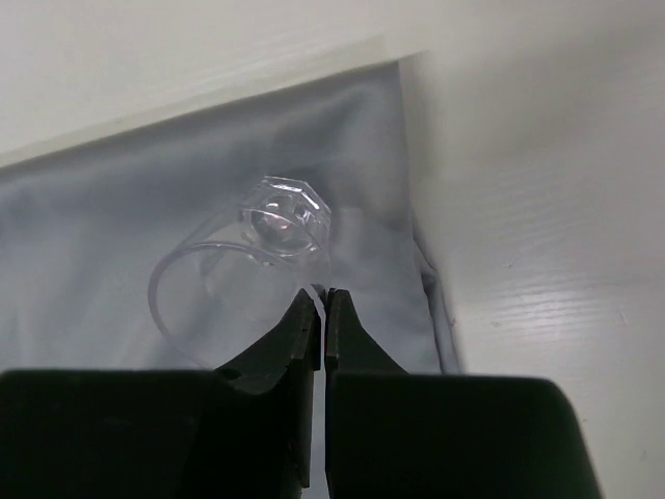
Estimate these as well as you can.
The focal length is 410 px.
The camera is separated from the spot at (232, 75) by 0.183 m.
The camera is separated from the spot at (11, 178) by 0.216 m.
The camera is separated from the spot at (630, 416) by 0.211 m.
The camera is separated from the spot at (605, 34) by 0.157 m.
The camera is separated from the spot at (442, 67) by 0.170 m.
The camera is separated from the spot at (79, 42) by 0.189 m.
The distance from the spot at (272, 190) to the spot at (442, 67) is 0.093 m.
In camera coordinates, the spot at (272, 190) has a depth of 0.196 m.
